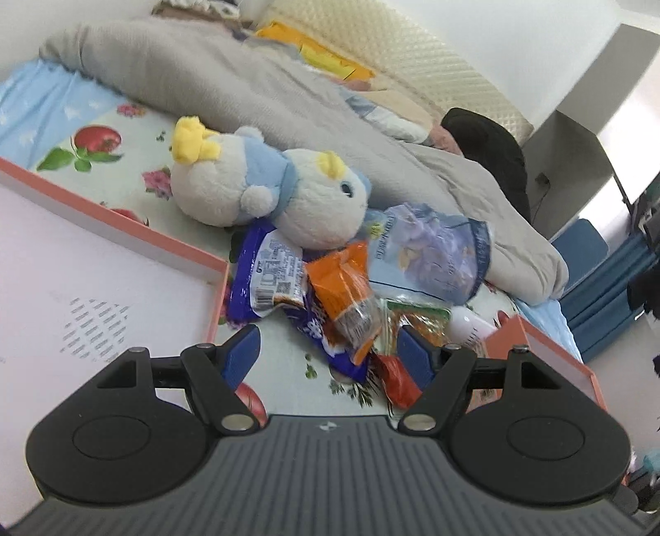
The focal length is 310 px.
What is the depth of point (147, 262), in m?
0.240
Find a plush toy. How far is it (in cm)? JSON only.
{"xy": [227, 179], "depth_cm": 26.4}
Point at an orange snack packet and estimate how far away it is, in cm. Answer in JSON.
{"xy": [338, 276], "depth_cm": 30.7}
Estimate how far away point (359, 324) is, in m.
0.296
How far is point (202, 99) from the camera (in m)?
0.381
